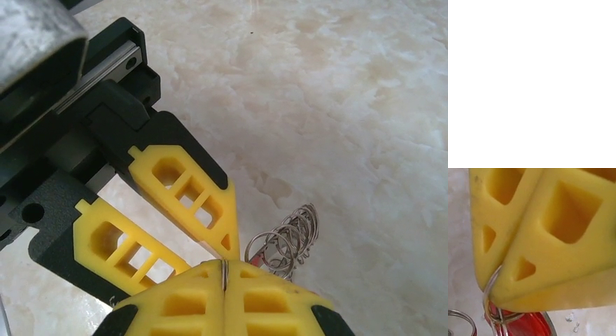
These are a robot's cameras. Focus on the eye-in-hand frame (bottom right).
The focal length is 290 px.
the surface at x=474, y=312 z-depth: 25.2 centimeters
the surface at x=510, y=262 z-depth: 6.5 centimeters
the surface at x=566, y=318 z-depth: 25.8 centimeters
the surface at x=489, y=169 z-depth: 7.0 centimeters
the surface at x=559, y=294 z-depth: 6.2 centimeters
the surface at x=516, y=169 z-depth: 7.0 centimeters
